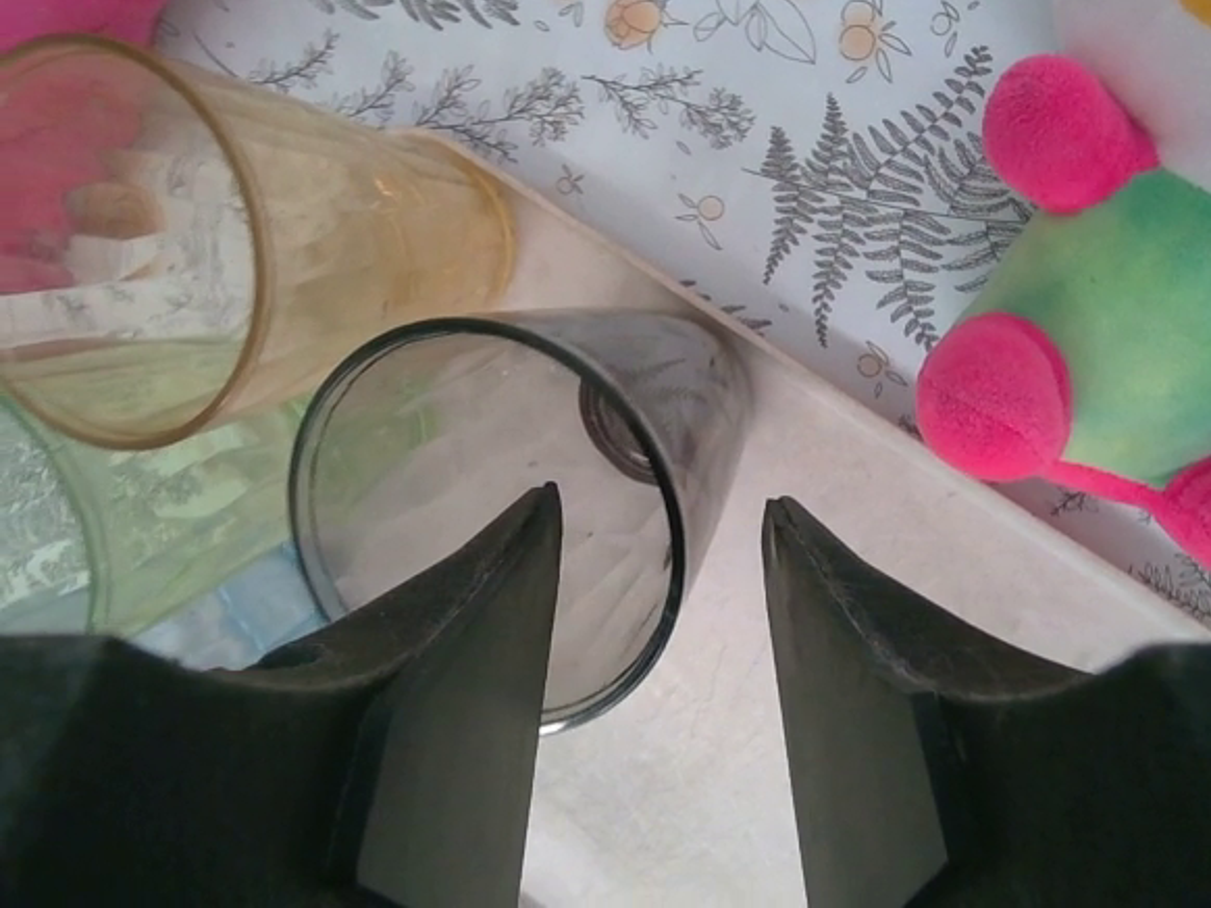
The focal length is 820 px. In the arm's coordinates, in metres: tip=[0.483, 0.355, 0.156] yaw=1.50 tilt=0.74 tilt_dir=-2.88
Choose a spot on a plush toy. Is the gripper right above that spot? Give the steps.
Plush toy: pixel (1139, 361)
Going straight down, the gripper lands at: (779, 396)
Offset right in the image ≈ 0.094 m
Offset up in the image ≈ 0.022 m
Image right, in the arm's axes = (cos(yaw), sin(yaw)) = (cos(1.50), sin(1.50)) = (0.071, 0.997)
Image up, in the arm's axes = (-sin(yaw), cos(yaw)) = (-0.997, 0.071)
Move = offset right · image right + offset up · image up = 0.094 · (0.071, 0.997) + 0.022 · (-0.997, 0.071) = (-0.015, 0.095) m
Goal = tip + move = (0.483, 0.355) + (-0.015, 0.095) = (0.468, 0.450) m
Distance to move = √((-0.015)² + 0.095²) = 0.096 m
Lined up (within 0.02 m)? 0.096 ≥ 0.02, so no
